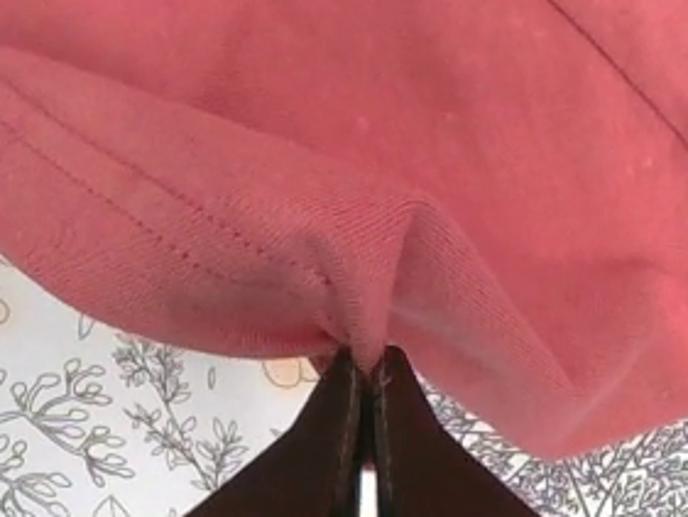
Of pixel (x=172, y=258) and pixel (x=35, y=346), the one sitting further away is pixel (x=35, y=346).
From the viewpoint of this photo, pixel (x=280, y=260) is one hundred thirty-four millimetres away.
Comparing pixel (x=373, y=334) and pixel (x=618, y=483), the more distant object is pixel (x=618, y=483).
In this image, the depth of pixel (x=544, y=219) is roughly two hundred twelve millimetres.
The camera is separated from pixel (x=194, y=253) by one hundred thirty-eight millimetres.
